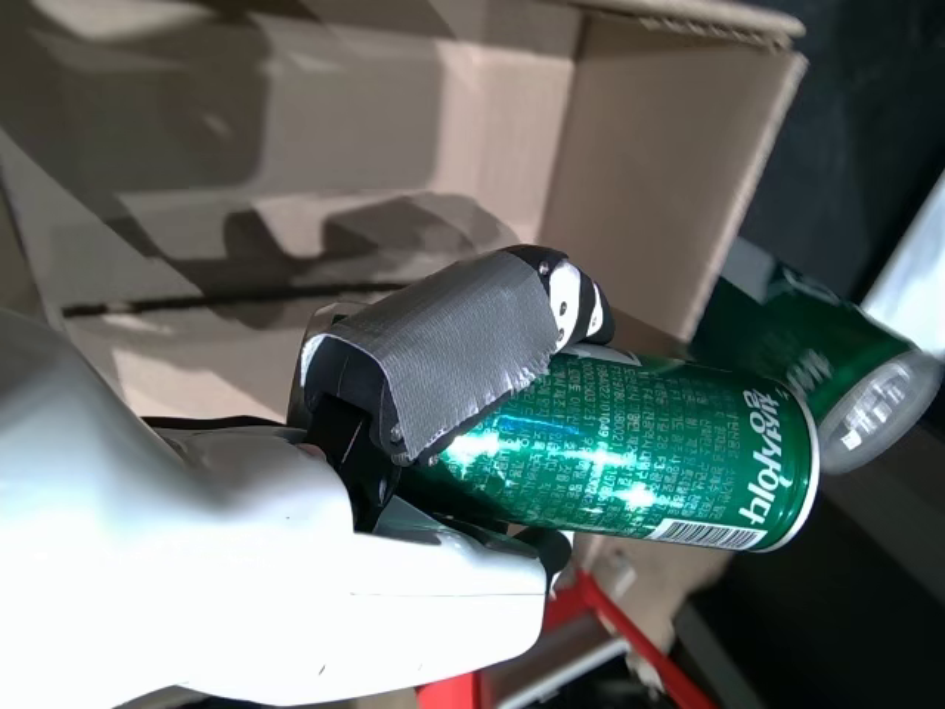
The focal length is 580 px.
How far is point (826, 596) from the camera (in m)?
1.906
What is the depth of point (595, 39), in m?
0.201
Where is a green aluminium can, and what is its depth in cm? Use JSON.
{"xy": [622, 443], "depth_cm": 13.1}
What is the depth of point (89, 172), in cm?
16.8
